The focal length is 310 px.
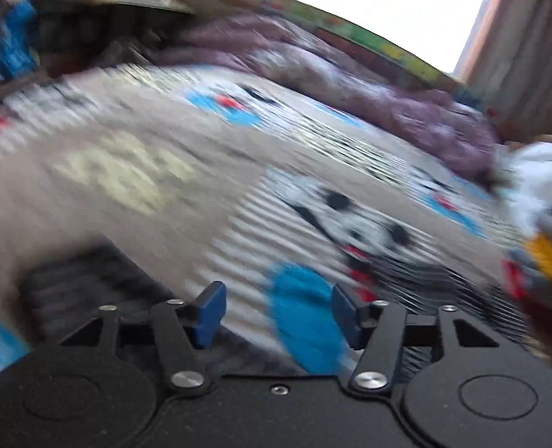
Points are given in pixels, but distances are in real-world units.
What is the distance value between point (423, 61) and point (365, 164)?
119.2 cm

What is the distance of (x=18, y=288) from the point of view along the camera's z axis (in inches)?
6.60

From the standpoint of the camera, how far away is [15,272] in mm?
175

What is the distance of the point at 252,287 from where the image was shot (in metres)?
0.272

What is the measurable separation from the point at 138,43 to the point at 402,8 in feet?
4.863

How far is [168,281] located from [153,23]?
188.9 cm

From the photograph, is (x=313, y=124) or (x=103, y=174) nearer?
(x=103, y=174)

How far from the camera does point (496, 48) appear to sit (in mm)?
1267

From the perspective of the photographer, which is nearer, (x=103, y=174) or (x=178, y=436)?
(x=178, y=436)

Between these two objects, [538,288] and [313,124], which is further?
[313,124]

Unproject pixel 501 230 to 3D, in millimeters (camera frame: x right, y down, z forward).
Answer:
(719, 24, 801)

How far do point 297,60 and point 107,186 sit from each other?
3.890 feet

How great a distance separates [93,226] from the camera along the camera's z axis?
9.96 inches

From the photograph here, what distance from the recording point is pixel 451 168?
1.232 m

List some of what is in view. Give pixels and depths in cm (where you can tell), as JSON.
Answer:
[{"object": "cluttered counter", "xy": [112, 8]}, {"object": "rumpled purple duvet", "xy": [362, 82], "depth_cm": 132.2}]

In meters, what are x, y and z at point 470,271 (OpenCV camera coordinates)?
(0.350, 0.087, 0.477)

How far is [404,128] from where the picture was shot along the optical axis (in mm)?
1283

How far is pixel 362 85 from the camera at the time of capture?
1.306 metres
